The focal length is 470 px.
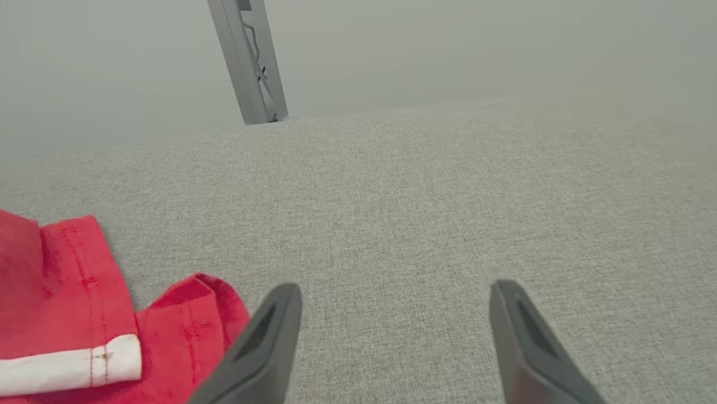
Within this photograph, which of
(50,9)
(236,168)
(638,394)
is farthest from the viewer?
(50,9)

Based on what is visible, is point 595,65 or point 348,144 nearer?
point 348,144

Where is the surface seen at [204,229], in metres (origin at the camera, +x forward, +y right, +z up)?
(0.282, -0.090, -0.016)

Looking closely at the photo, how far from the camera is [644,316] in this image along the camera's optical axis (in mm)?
200

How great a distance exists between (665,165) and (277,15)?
507mm

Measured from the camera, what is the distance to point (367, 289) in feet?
0.747

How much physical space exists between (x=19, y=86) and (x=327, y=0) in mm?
438

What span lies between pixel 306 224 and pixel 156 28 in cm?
48.3

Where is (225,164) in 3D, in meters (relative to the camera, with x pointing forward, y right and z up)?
(0.354, -0.098, 0.027)

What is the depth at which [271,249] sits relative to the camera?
10.25 inches

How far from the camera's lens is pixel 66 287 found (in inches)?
9.32

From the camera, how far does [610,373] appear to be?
0.181 metres

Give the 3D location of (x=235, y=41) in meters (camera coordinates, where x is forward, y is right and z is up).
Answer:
(0.631, -0.160, 0.211)

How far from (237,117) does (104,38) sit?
7.54 inches

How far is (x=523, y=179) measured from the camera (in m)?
0.297

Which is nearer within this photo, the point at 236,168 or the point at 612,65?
the point at 236,168

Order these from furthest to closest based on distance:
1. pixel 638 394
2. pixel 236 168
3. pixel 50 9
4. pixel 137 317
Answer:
pixel 50 9 > pixel 236 168 > pixel 137 317 > pixel 638 394

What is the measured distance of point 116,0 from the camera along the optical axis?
1.988 feet

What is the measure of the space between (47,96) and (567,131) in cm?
68.0

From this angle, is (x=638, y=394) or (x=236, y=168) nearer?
(x=638, y=394)

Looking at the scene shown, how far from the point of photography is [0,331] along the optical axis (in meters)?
0.199

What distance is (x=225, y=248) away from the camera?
0.872 feet

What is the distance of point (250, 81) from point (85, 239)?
43.4 centimetres
